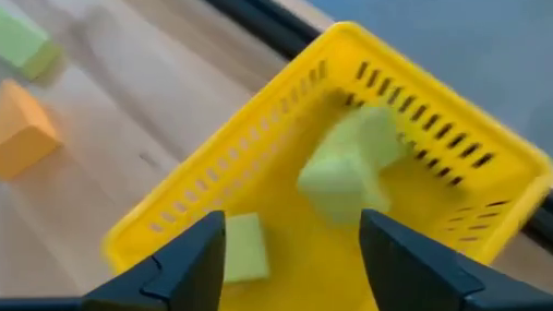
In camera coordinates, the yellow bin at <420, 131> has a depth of 183 millimetres.
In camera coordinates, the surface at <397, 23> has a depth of 1070 millimetres.
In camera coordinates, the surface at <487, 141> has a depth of 157 millimetres.
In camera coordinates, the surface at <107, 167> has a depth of 219 millimetres.
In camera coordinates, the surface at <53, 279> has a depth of 196 millimetres.
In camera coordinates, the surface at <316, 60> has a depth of 176 millimetres.
